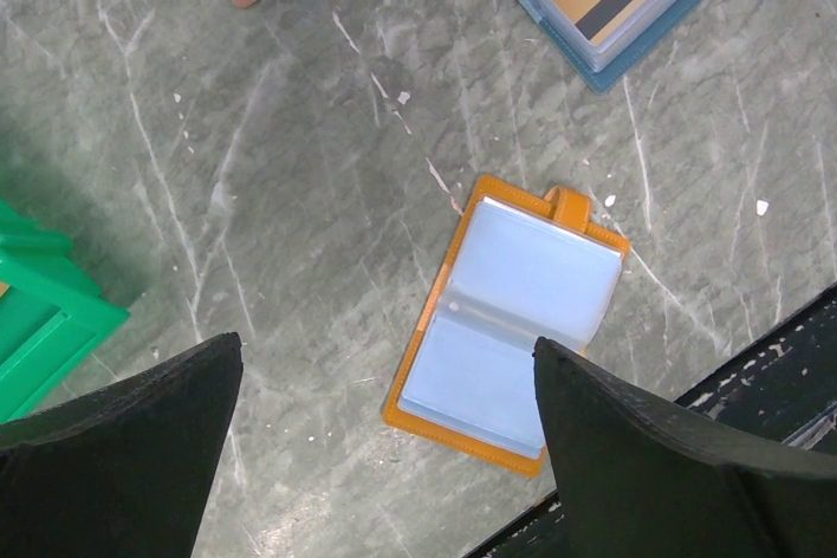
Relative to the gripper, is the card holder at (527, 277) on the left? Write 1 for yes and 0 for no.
0
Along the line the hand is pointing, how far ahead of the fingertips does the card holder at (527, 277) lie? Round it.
11 centimeters in the pointing direction.
